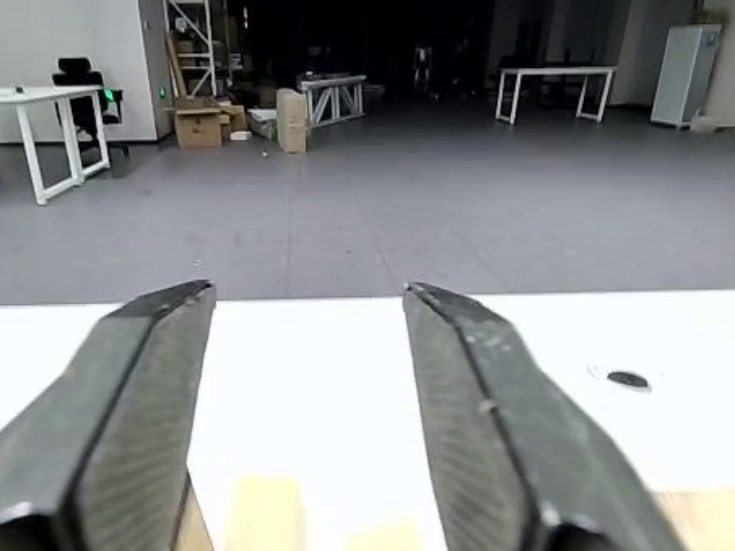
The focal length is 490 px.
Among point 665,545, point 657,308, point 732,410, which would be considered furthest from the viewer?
point 657,308

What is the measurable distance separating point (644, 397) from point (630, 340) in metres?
0.080

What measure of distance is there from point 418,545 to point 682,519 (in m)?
0.131

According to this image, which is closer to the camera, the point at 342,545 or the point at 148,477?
the point at 148,477

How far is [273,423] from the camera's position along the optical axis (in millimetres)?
338

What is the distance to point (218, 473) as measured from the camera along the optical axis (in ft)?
0.972

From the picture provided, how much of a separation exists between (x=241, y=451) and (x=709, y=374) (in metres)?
0.362

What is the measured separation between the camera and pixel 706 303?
52.0 cm

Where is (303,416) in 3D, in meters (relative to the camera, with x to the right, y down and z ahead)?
(-0.046, 0.100, 0.345)

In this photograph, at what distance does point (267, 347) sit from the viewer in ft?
1.386

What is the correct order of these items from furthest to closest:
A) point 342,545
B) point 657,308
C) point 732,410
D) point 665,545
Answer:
point 657,308, point 732,410, point 342,545, point 665,545

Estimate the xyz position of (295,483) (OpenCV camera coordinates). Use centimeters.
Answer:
(-4.4, 12.4, 29.2)

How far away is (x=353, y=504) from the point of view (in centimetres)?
28.1

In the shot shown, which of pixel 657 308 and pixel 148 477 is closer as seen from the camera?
pixel 148 477

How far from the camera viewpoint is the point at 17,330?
42.9 cm

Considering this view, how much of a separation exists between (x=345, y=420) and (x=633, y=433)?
192 millimetres

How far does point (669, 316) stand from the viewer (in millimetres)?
494

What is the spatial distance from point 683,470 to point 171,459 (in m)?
0.343

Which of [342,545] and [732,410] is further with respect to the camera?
[732,410]

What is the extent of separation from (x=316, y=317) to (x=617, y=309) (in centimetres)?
29.1

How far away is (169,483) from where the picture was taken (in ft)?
0.233

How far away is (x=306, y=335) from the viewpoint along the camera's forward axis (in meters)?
0.441

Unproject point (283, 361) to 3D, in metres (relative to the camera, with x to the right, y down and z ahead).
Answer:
(-0.070, 0.072, 0.403)
